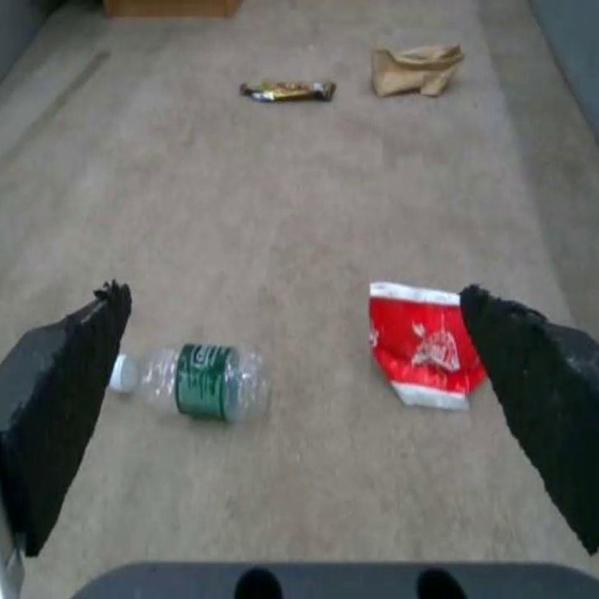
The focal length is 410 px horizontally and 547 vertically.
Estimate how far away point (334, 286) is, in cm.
55.4
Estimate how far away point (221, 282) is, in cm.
57.2
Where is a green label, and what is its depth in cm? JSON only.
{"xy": [191, 383], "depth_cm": 41.4}
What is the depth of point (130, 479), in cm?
41.9
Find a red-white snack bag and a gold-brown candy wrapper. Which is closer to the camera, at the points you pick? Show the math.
Red-white snack bag: at (426, 344), depth ≈ 42.4 cm
Gold-brown candy wrapper: at (289, 91), depth ≈ 85.5 cm
Compare the depths: 42.4 < 85.5
Answer: red-white snack bag
